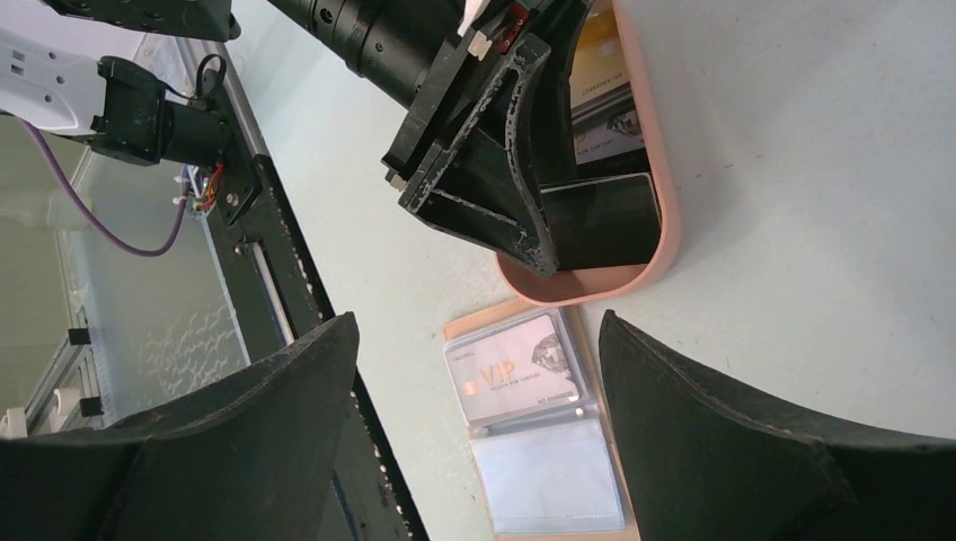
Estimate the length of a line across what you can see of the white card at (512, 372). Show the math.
Real span ≈ 5.3 cm
Edge pixels: (499, 332), (526, 412)
Span in pixels = √((526 − 499)² + (412 − 332)²) = 84 px
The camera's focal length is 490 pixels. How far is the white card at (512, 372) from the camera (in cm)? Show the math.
Distance = focal length × real span ÷ span in pixels = 490 × 5.3 ÷ 84 = 30.9 cm
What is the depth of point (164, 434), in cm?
6.3
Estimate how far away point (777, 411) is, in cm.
7.8
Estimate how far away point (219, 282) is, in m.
0.548
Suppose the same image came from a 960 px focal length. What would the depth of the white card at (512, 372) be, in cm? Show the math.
Distance = focal length × real span ÷ span in pixels = 960 × 5.3 ÷ 84 = 60.6 cm
